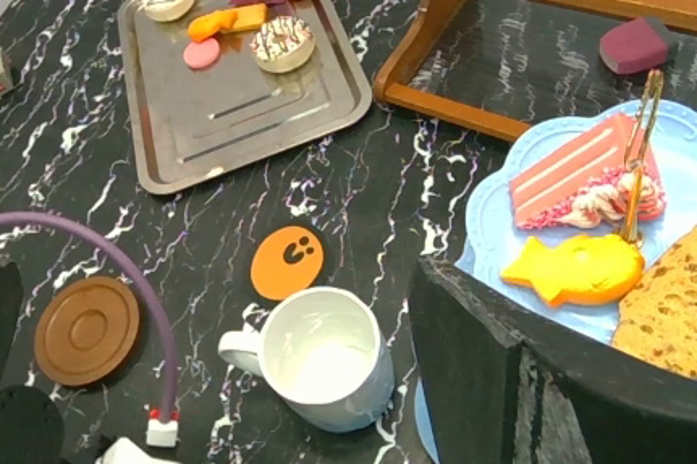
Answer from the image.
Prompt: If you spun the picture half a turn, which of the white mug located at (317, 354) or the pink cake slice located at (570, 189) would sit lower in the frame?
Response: the pink cake slice

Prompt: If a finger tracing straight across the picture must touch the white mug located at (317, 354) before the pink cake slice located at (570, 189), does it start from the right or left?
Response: left

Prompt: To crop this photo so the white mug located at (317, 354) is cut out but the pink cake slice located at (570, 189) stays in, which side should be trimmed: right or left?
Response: left

